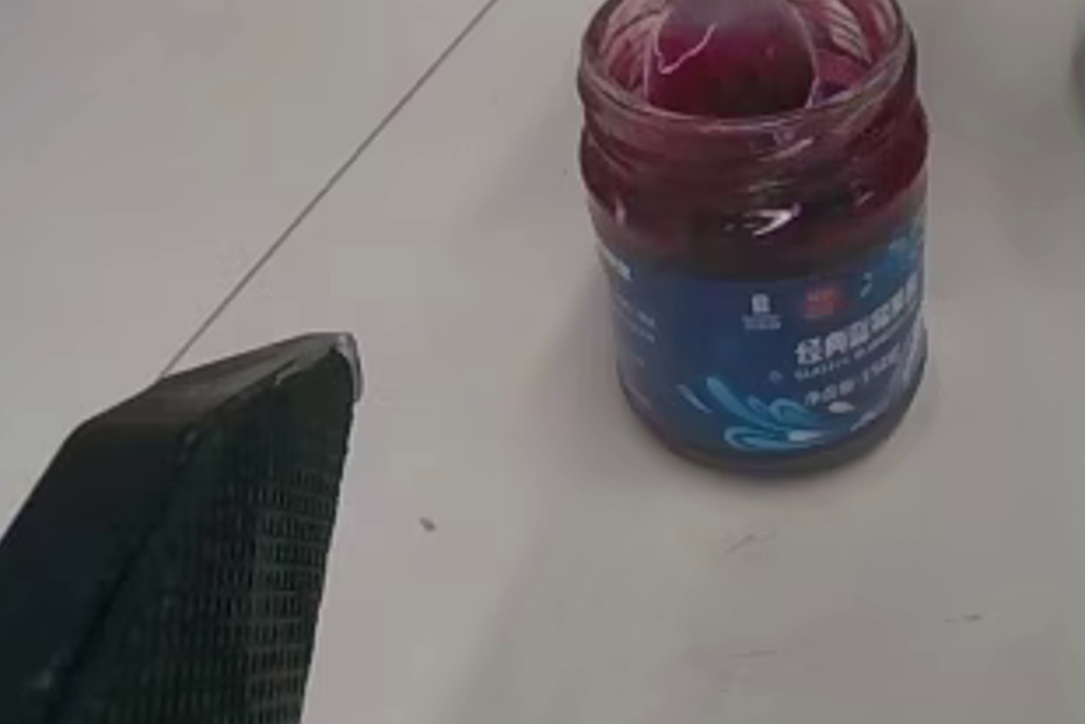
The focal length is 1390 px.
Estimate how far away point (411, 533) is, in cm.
24.8
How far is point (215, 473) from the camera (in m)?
0.075
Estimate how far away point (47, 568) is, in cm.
6.5
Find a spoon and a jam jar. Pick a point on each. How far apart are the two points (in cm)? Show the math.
Spoon: at (733, 50), depth ≈ 21.7 cm
Jam jar: at (757, 236), depth ≈ 20.7 cm
Difference across the image ≈ 2.9 cm
Depth difference = 21.7 - 20.7 = 1.0 cm
Distance = sqrt(difference across the image^2 + depth difference^2) = sqrt(2.9^2 + 1.0^2) = 3.1 cm
